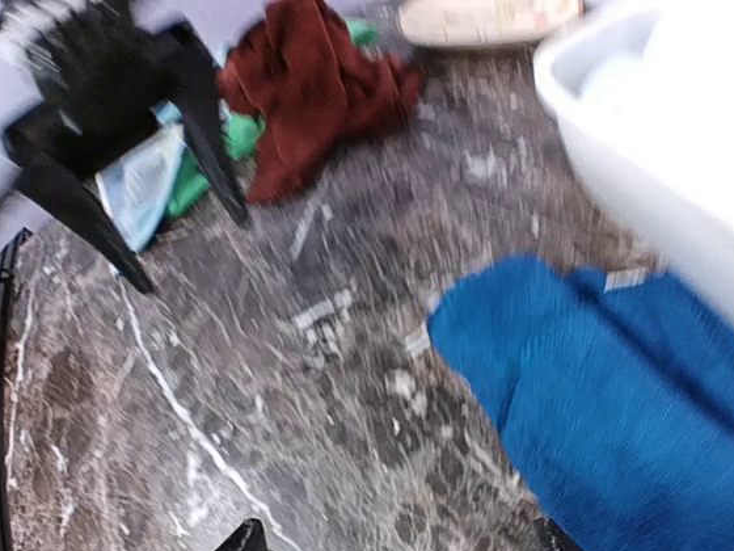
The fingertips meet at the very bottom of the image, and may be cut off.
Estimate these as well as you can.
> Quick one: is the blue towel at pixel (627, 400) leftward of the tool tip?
No.
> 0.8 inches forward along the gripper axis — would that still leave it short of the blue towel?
Yes.
